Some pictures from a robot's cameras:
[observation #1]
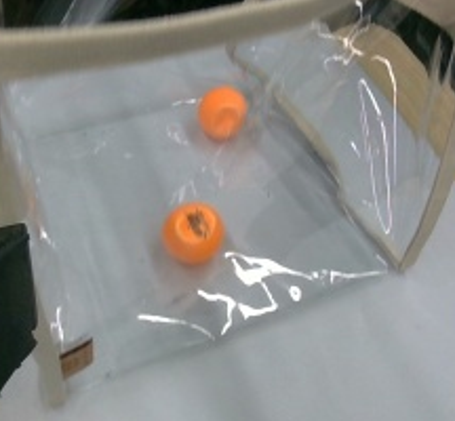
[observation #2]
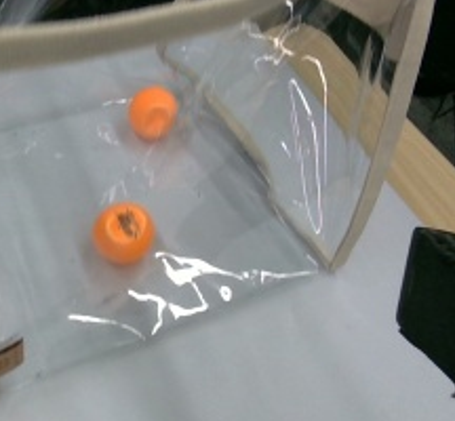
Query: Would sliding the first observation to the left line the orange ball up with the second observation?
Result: yes
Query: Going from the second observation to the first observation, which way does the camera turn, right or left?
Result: left
